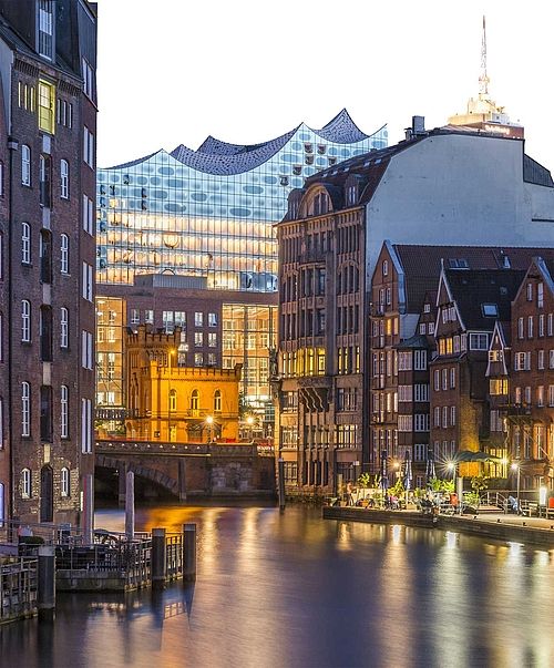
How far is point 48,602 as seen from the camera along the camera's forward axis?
224ft

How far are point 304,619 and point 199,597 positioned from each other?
575 centimetres

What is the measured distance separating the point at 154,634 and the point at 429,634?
380 inches

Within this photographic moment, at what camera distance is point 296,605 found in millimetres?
78938

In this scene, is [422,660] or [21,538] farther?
[21,538]

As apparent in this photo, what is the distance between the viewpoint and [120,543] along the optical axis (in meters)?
75.7

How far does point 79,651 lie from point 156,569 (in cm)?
1479

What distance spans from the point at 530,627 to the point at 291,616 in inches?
350

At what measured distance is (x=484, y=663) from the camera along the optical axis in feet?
207

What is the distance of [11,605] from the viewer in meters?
66.6

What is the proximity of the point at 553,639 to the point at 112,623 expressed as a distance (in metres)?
14.9

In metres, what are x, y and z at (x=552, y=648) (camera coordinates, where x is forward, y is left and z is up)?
(66.31, -8.97, -10.25)

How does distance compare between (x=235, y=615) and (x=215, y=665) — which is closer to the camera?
(x=215, y=665)

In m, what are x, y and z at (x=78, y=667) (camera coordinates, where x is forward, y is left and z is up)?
(61.00, 5.96, -10.00)

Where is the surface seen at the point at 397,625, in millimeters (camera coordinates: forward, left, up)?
(72688, -4294, -10408)

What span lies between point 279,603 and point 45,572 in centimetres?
1415

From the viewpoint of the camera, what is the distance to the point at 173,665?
61.6 meters

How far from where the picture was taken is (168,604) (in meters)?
74.2

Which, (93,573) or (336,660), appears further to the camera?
(93,573)

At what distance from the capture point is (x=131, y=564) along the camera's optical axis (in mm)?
75812

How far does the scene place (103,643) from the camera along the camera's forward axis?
214 feet
